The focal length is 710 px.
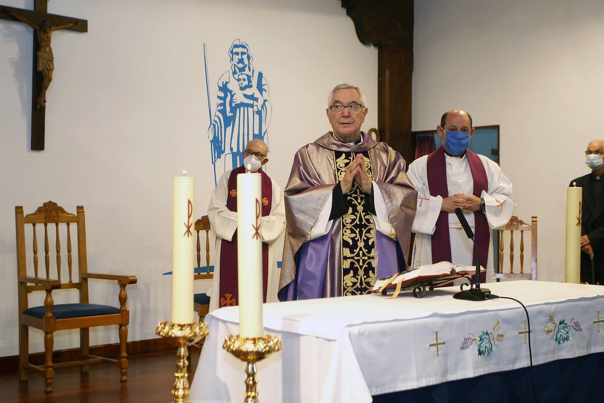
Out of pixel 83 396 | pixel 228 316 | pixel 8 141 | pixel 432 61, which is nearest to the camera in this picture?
pixel 228 316

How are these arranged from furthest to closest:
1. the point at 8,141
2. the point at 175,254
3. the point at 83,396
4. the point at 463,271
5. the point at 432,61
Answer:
the point at 432,61
the point at 8,141
the point at 83,396
the point at 463,271
the point at 175,254

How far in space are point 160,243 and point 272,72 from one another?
2.15 m

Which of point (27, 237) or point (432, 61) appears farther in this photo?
point (432, 61)

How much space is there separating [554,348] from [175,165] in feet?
14.9

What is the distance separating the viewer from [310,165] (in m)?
3.61

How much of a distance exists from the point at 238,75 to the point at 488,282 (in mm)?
4048

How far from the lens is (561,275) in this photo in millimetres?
6968

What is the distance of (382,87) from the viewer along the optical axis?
26.8 feet

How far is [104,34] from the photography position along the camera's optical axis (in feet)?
20.2

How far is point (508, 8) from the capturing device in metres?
7.49

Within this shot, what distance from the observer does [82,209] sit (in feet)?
18.4

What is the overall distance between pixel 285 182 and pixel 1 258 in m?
2.84

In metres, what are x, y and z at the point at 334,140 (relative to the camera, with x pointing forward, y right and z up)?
(3.69, 0.17, 0.32)

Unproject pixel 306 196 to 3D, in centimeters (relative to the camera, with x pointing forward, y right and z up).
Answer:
(335, 2, 2)

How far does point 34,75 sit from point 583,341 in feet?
15.3

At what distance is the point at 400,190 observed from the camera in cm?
350

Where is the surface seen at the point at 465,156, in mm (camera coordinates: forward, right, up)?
(4511, 1043, 285)

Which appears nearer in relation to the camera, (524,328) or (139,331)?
(524,328)

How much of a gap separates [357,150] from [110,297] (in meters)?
3.34

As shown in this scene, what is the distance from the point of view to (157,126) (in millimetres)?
6429

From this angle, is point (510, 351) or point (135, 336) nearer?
point (510, 351)

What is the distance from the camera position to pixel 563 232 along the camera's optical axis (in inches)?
274
